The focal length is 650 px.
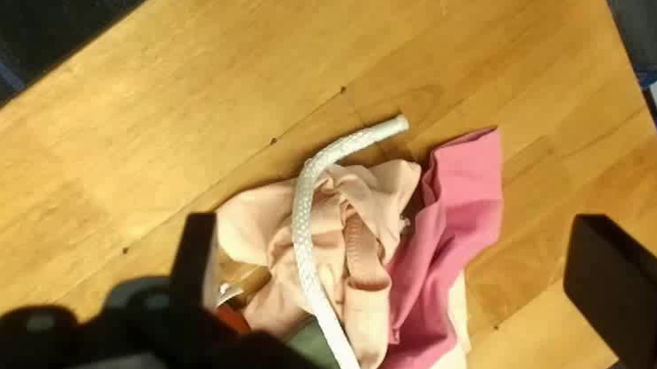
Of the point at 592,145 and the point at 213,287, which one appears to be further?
the point at 592,145

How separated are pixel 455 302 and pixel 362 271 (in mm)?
170

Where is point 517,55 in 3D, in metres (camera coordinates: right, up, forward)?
(0.157, 0.108, 0.556)

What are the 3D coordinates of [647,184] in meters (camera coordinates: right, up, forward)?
(0.305, 0.001, 0.661)

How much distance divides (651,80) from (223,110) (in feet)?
4.296

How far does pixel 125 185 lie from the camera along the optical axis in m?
0.484

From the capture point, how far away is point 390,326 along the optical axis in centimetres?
51.2

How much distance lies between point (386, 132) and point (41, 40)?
37.23 inches

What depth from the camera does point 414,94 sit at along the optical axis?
53.7 centimetres

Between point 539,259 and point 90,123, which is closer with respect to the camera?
point 90,123

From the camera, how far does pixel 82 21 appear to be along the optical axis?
1.228 meters

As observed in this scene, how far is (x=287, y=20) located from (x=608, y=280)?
1.214ft

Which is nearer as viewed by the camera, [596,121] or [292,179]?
[292,179]

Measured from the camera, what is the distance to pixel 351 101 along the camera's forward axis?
52.1 cm

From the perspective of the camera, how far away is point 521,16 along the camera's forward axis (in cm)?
54.2

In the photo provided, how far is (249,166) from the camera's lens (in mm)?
512

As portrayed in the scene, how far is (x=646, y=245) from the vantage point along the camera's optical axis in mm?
693
